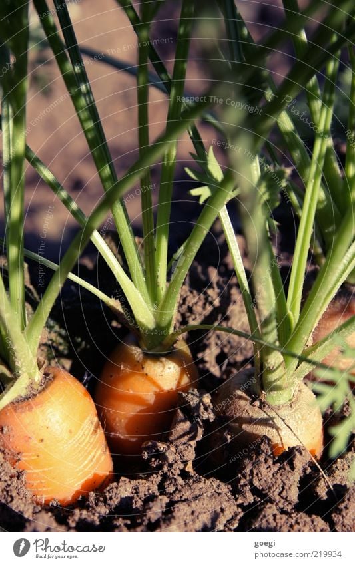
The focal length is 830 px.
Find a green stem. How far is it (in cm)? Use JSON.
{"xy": [142, 150], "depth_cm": 28.2}
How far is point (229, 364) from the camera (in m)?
0.351
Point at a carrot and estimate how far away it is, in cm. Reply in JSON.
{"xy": [141, 393], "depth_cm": 29.7}
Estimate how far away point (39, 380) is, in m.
0.282
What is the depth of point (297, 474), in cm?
27.5
